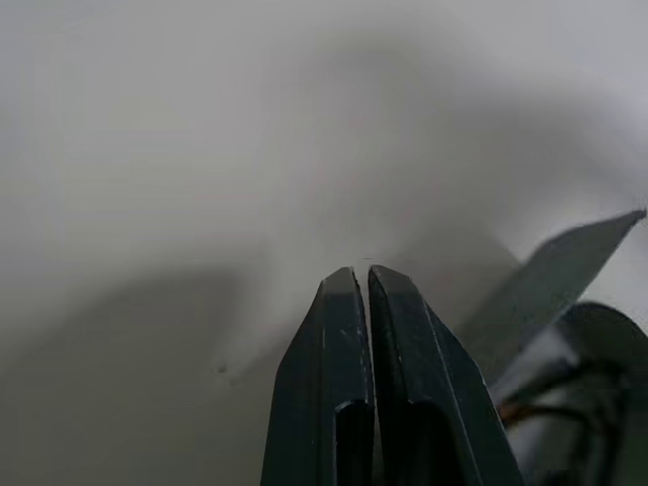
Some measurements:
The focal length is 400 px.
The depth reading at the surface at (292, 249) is 5 inches.
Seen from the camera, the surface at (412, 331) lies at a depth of 3 inches.
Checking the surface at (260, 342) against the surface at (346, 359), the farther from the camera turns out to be the surface at (260, 342).
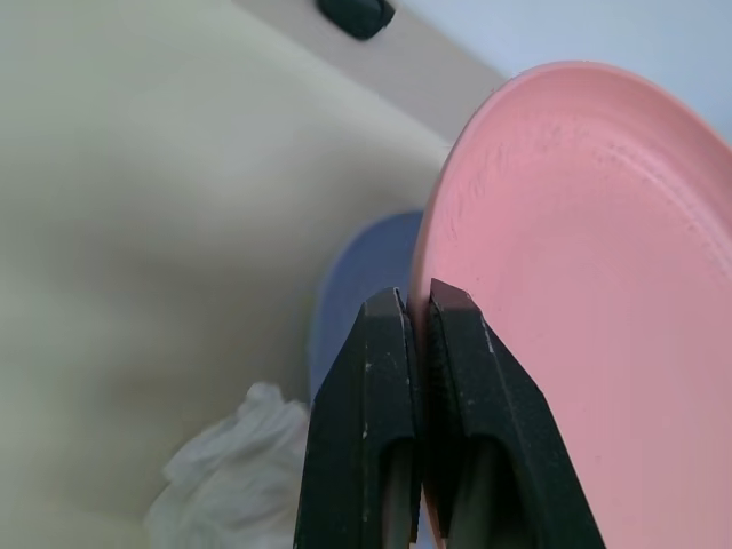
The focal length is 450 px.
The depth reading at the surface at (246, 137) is 10 inches.
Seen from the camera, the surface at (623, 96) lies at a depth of 6 inches.
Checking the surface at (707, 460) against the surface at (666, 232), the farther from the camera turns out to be the surface at (666, 232).
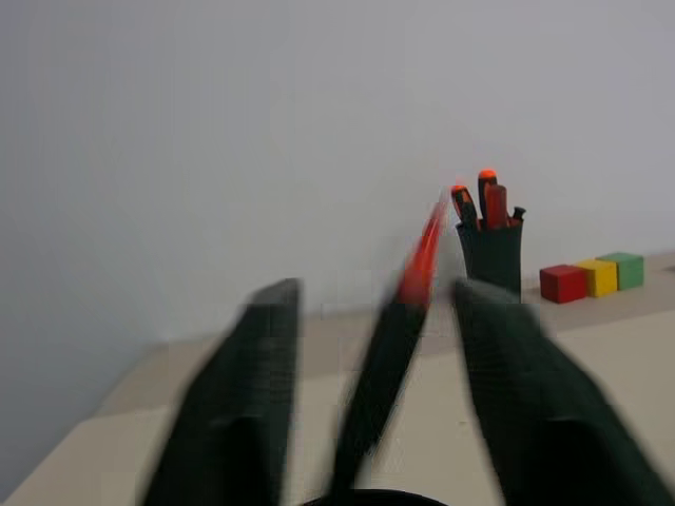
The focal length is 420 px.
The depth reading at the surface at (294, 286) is 4 inches.
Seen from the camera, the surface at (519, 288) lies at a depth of 22 inches.
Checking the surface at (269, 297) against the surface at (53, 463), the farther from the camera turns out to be the surface at (53, 463).
